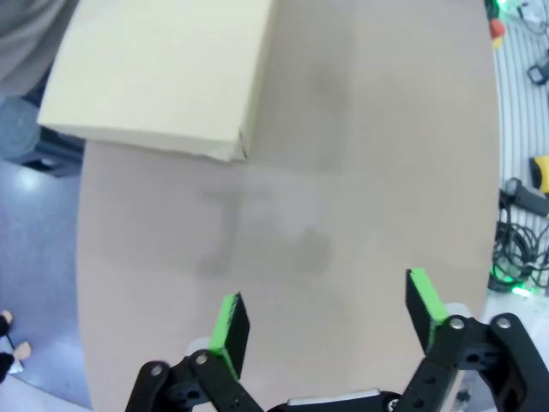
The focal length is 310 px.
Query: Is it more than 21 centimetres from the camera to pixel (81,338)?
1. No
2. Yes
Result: 2
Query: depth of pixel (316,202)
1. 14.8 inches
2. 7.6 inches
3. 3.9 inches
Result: 1
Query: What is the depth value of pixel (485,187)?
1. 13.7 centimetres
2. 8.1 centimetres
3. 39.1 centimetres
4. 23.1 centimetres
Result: 3
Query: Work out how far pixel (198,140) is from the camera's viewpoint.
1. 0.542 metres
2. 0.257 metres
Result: 2
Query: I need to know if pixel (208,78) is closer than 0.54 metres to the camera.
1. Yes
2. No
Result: 1
